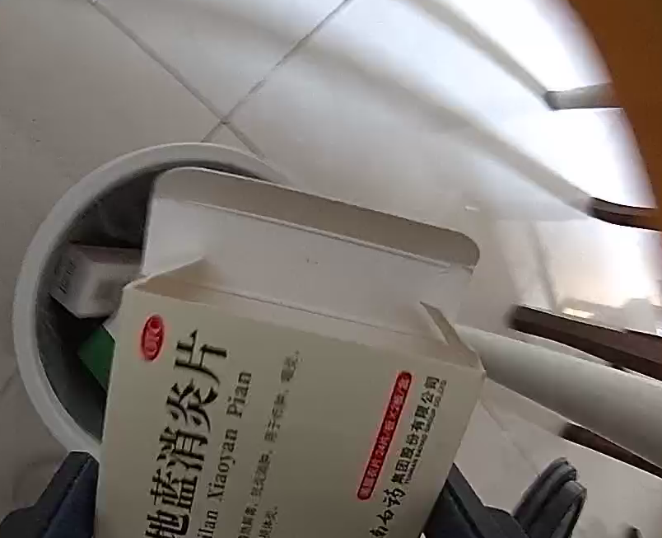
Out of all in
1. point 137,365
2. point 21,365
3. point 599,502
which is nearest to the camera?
point 137,365

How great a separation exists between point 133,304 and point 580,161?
3.946 ft

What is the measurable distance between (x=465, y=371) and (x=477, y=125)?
87.4 cm

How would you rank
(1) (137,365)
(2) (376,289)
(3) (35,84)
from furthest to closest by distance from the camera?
(3) (35,84)
(2) (376,289)
(1) (137,365)

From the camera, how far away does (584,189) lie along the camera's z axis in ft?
3.579

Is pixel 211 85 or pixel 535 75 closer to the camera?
pixel 211 85

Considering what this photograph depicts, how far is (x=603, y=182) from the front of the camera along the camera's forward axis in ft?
3.750

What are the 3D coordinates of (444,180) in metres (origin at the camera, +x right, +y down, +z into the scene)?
(0.194, -0.152, 0.841)

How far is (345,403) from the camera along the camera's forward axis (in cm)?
9.0

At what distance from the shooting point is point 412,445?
0.092 meters

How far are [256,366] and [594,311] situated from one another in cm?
126.2

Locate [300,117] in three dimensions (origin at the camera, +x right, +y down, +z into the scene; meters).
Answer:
(-0.038, -0.214, 0.694)

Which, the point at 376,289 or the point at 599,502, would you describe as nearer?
the point at 376,289

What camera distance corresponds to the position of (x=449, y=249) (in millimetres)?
123

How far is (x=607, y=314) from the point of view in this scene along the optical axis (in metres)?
1.183

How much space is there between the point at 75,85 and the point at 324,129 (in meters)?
0.347

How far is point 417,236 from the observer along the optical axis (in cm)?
12.1

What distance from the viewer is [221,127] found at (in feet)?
2.083

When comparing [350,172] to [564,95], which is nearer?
[350,172]

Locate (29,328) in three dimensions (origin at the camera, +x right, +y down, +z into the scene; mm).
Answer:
(-204, 37, 300)

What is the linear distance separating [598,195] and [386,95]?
683 millimetres

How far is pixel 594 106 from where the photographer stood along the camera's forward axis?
2.993ft

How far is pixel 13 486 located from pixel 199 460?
61.1 cm
